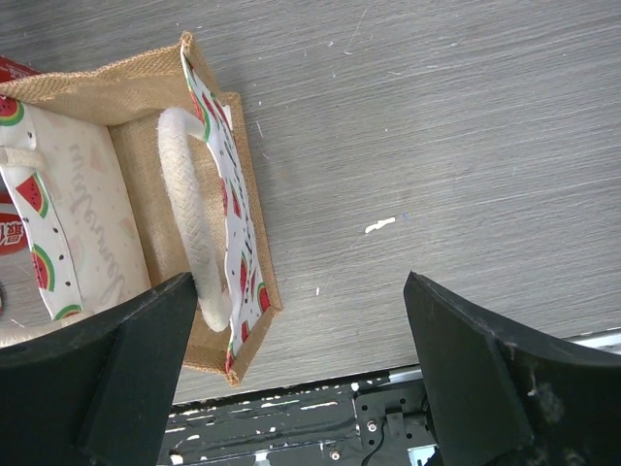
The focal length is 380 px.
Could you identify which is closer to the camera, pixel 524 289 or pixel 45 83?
pixel 45 83

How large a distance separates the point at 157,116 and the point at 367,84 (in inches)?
8.10

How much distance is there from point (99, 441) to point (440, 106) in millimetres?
370

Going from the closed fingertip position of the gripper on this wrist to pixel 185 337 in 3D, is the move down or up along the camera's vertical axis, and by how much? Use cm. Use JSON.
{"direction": "down", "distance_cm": 1.8}

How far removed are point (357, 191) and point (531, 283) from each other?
19.8 cm

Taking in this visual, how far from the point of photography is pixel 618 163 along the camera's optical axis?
36.2 centimetres

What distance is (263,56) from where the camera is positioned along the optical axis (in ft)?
1.187

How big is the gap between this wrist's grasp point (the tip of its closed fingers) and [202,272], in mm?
38

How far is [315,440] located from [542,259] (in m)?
0.301

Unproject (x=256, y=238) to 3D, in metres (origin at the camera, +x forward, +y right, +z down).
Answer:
(0.380, -0.048, 0.001)

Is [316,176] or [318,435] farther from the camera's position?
[318,435]

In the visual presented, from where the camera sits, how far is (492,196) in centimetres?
37.0

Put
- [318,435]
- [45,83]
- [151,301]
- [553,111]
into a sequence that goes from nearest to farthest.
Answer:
[151,301], [45,83], [553,111], [318,435]

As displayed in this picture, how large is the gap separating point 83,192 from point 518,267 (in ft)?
1.321

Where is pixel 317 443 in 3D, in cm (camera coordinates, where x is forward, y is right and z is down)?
(40.9, 1.3, 22.2)

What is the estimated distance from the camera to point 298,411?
0.407 m

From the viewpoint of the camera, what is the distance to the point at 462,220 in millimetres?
375

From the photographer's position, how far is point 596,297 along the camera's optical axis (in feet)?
1.244

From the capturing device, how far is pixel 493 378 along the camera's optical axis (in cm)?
8.0

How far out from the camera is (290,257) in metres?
0.386

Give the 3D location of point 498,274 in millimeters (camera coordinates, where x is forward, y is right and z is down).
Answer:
(380, 194, 37)

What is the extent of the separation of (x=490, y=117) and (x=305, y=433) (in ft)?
1.227

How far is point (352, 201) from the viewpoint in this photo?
14.82 inches

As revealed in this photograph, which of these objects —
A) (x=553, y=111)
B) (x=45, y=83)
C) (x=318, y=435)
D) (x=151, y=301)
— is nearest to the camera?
(x=151, y=301)

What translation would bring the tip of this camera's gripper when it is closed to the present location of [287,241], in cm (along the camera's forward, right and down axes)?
(23.5, -1.5, -1.4)

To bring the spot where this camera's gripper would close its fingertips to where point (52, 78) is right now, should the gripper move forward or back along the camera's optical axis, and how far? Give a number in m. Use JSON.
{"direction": "forward", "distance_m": 0.078}

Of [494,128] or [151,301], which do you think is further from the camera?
[494,128]
